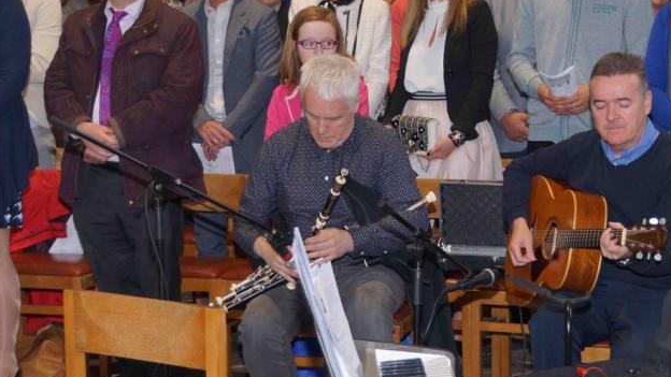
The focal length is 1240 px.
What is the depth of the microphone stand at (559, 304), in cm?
365.2
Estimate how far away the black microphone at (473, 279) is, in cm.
345.9
